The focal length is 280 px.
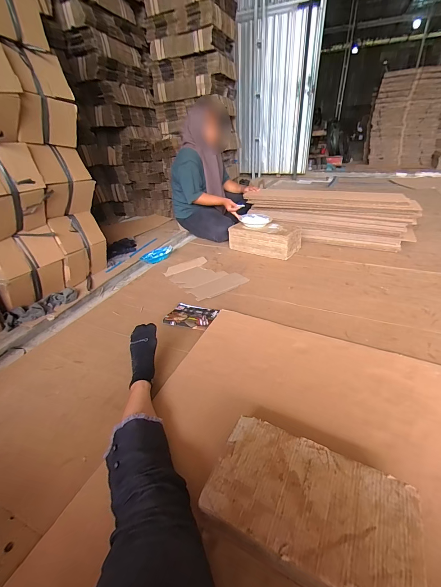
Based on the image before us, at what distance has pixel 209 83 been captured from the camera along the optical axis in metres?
2.316

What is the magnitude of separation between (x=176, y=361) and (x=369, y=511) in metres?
0.645

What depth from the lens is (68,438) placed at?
0.730 metres

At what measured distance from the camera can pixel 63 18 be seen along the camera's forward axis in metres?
1.917

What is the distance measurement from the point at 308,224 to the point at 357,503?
149.2 cm

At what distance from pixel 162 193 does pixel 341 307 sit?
1.802m

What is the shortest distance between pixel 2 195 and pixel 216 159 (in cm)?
119.1

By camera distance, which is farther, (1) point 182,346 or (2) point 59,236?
(2) point 59,236

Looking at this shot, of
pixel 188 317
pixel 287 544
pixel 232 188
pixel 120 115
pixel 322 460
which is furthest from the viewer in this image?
pixel 120 115

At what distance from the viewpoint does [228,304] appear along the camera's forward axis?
1.229 m

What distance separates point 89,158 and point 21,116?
4.194 ft

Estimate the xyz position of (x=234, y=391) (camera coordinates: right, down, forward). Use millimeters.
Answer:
(43, 295, 841)

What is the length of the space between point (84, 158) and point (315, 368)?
2.319 meters

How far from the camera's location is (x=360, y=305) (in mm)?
1179

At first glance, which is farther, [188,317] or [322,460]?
[188,317]

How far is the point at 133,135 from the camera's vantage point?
2319 mm

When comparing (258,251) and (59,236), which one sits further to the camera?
(258,251)

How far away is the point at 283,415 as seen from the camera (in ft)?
2.539

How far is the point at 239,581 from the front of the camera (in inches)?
19.70

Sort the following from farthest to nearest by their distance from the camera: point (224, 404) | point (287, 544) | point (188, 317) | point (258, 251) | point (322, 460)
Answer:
point (258, 251), point (188, 317), point (224, 404), point (322, 460), point (287, 544)

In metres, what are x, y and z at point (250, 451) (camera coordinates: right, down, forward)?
(0.066, 0.344, 0.603)

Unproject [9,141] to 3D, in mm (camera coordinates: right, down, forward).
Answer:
(-814, -587, 1074)

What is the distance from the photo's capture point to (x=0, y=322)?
3.559 feet
